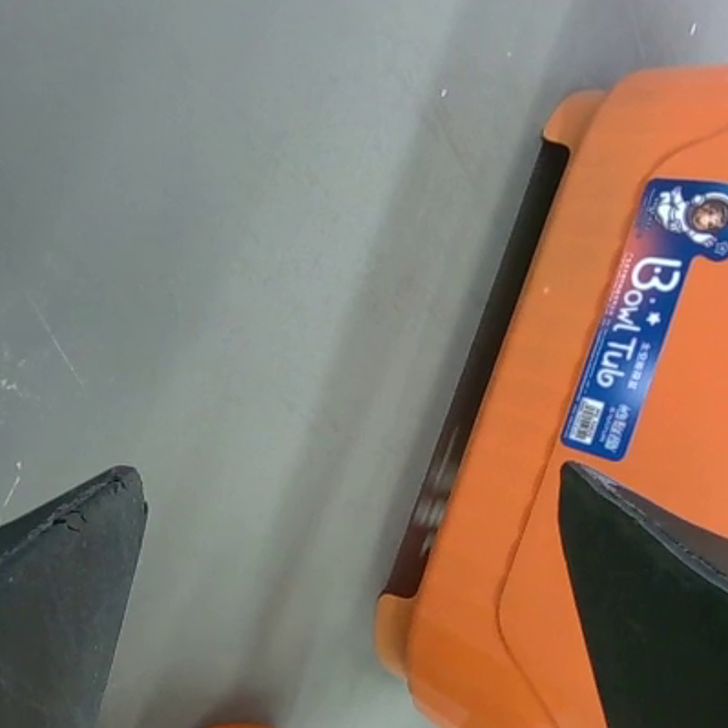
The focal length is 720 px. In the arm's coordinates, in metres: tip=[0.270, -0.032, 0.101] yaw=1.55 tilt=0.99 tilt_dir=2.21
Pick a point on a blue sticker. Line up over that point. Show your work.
Blue sticker: at (688, 219)
Going straight down, the gripper lands at: (111, 393)
Error right in the image ≈ 0.211 m
Error up in the image ≈ 0.036 m
Image right, in the arm's axes = (cos(yaw), sin(yaw)) = (cos(1.55), sin(1.55)) = (0.021, 1.000)
Image up, in the arm's axes = (-sin(yaw), cos(yaw)) = (-1.000, 0.021)
Move = error right · image right + error up · image up = 0.211 · (0.021, 1.000) + 0.036 · (-1.000, 0.021) = (-0.032, 0.212) m
Target = tip + move = (0.270, -0.032) + (-0.032, 0.212) = (0.238, 0.180) m
Length of the move = √((-0.032)² + 0.212²) = 0.214 m
Lined up before moving (within 0.02 m)? 0.214 ≥ 0.02, so no
